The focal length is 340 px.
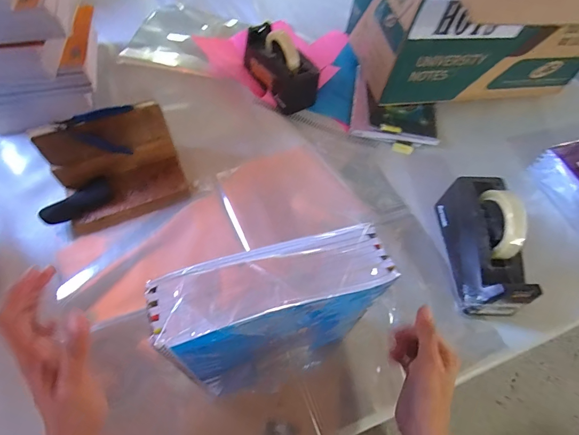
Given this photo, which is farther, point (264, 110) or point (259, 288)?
point (264, 110)

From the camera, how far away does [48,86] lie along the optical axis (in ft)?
1.949

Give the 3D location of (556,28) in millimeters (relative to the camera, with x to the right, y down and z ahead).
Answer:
(473, -337, 636)

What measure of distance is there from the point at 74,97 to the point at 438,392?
75.0 cm

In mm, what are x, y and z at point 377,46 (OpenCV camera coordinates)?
(177, -348, 702)

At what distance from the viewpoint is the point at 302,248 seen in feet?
1.004

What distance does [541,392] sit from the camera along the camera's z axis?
4.498 feet

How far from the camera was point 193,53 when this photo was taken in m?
0.803

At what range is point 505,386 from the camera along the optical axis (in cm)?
123.6

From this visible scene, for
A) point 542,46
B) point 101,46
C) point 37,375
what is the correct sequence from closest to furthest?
point 37,375 → point 542,46 → point 101,46

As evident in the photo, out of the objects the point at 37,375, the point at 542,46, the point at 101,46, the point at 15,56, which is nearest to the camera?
the point at 37,375

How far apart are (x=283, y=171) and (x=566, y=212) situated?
0.496 m

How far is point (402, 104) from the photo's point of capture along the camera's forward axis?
73.1cm

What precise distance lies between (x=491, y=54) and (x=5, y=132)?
0.951 meters

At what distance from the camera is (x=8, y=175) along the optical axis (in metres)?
0.602

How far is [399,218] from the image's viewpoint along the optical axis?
2.044 ft

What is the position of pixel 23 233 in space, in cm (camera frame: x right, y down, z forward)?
(-44.5, 2.7, 53.5)

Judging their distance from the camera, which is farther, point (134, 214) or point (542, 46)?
point (542, 46)

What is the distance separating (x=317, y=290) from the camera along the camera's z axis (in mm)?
287

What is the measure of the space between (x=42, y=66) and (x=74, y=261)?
0.345m

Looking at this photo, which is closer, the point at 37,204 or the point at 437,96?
the point at 37,204

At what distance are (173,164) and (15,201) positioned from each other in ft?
0.947

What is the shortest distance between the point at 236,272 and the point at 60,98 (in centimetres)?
57.7
